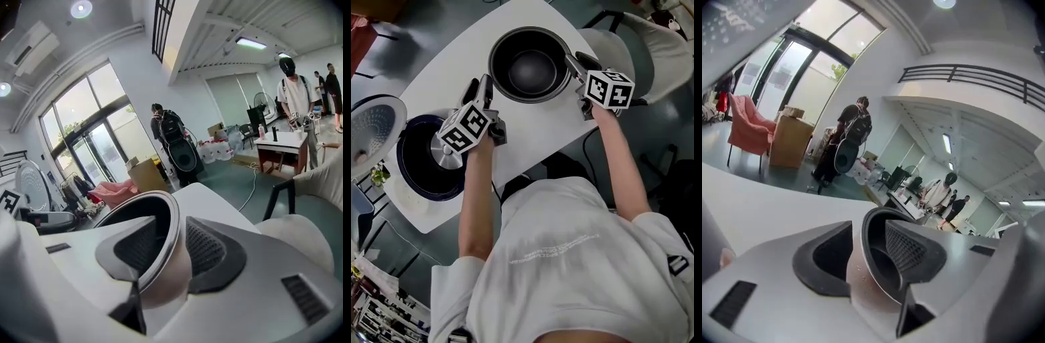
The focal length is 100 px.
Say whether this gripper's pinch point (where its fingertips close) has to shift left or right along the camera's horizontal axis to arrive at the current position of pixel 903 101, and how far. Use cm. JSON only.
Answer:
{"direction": "right", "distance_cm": 91.9}

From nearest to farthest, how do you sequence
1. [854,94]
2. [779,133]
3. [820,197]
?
[820,197], [779,133], [854,94]

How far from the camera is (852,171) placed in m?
2.516

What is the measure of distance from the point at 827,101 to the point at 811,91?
1.481 feet

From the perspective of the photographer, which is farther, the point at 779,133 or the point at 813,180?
the point at 813,180

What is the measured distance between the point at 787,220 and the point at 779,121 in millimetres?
1502

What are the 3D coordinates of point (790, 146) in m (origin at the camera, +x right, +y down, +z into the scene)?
(-1.252, -0.383, 1.226)

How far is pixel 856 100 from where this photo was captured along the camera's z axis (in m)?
2.258

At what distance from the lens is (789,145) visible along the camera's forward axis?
1.212m

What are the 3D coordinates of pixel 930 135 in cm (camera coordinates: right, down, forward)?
(228.6, -146.3, 366.8)

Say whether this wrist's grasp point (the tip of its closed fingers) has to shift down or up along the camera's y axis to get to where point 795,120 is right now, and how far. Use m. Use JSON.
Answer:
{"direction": "up", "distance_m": 0.771}

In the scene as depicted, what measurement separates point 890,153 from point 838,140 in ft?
9.262

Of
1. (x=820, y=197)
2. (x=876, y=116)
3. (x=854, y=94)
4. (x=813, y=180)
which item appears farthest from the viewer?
(x=876, y=116)

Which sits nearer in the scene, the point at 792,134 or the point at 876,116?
the point at 792,134

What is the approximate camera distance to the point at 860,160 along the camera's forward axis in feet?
8.747

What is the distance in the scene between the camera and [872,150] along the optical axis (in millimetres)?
3369

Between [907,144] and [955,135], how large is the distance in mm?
2042

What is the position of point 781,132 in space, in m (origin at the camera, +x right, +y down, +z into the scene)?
(-1.263, -0.538, 1.034)

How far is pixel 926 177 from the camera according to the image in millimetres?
5458

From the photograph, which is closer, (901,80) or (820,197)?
(820,197)

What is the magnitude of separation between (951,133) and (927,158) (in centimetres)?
319.6

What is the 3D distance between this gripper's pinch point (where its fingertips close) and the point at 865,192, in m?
2.367

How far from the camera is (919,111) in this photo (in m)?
2.573

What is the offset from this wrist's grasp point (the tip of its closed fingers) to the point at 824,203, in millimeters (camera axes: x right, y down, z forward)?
(-185, 68, 240)

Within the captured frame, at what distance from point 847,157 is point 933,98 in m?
1.862

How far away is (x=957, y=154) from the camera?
3319 mm

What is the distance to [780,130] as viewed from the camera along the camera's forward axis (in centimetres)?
101.5
